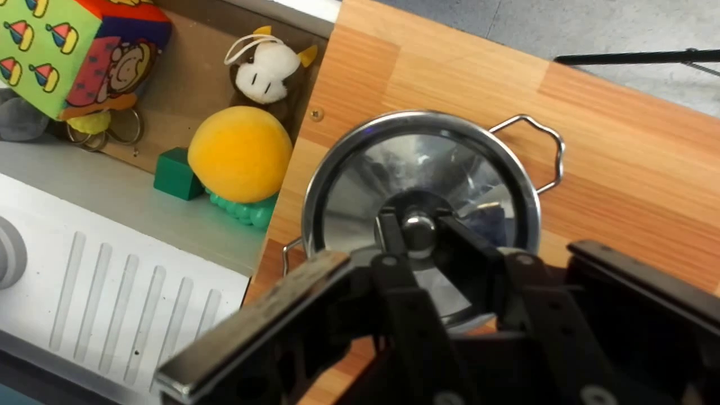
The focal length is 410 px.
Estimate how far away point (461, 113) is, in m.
0.213
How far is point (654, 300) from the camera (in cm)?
10.1
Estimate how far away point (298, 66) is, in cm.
28.4
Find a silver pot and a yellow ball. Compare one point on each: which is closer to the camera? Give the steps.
Silver pot: pixel (418, 162), depth ≈ 17.5 cm
Yellow ball: pixel (241, 147), depth ≈ 25.9 cm
Depths: 17.5 < 25.9
Answer: silver pot
